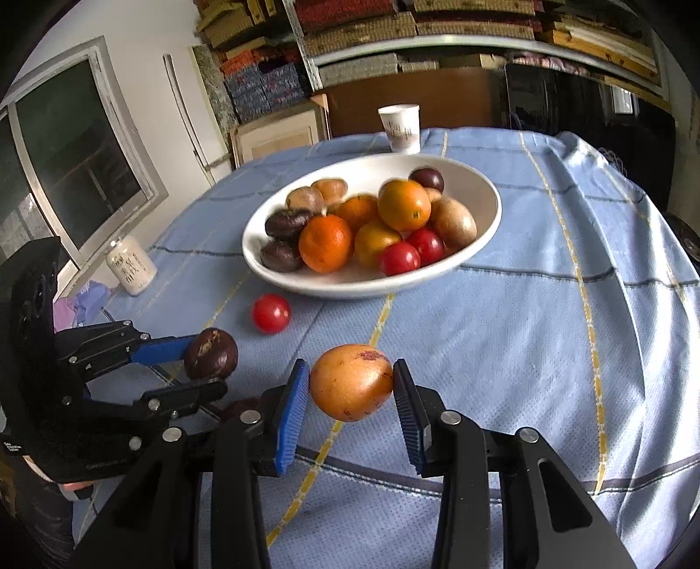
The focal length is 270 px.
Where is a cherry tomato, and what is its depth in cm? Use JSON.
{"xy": [271, 310], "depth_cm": 19.0}
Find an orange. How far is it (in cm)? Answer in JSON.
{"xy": [327, 237], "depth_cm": 19.8}
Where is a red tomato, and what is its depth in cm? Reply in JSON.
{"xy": [426, 241], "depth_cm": 18.2}
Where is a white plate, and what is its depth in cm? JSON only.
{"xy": [365, 174], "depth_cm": 33.4}
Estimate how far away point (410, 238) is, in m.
0.19
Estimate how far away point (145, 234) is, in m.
1.05
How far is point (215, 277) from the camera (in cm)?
28.9
